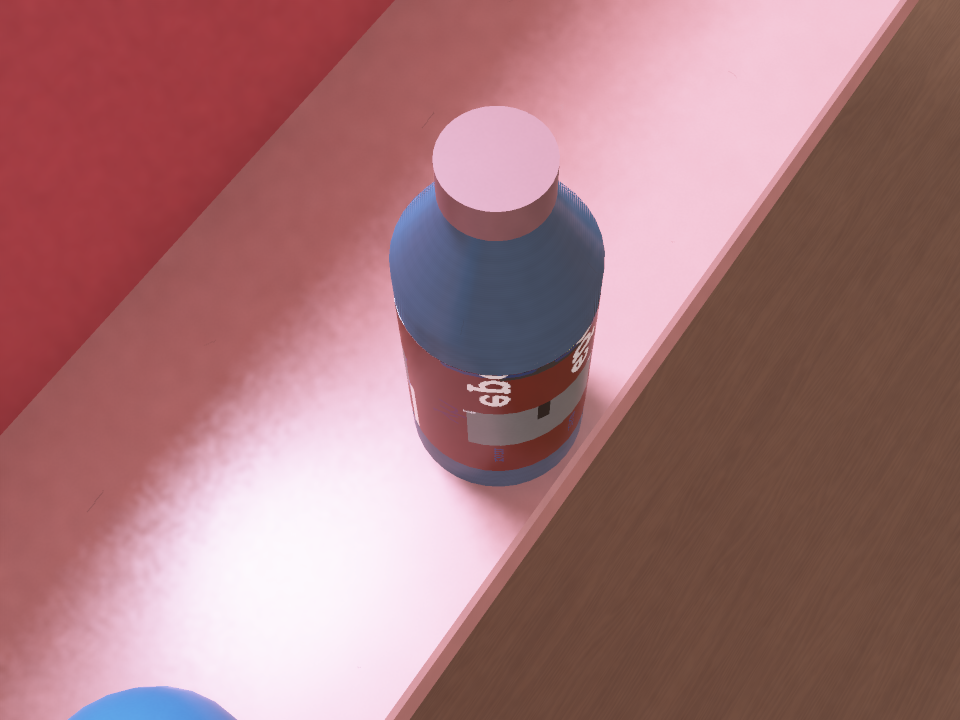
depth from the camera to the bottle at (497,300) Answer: The estimated depth of the bottle at (497,300) from the camera is 314 millimetres.
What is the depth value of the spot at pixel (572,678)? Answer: From the viewpoint of this photo, the spot at pixel (572,678) is 1183 millimetres away.
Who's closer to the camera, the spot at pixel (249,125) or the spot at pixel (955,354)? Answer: Between the spot at pixel (955,354) and the spot at pixel (249,125), the nearer to the camera turns out to be the spot at pixel (249,125).
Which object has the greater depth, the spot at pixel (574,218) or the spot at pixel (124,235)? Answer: In terms of distance to the camera, between the spot at pixel (574,218) and the spot at pixel (124,235) the larger belongs to the spot at pixel (124,235).
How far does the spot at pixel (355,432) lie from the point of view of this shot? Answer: The depth of the spot at pixel (355,432) is 425 millimetres.
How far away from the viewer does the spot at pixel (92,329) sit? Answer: From where the picture was taken, the spot at pixel (92,329) is about 441 millimetres away.
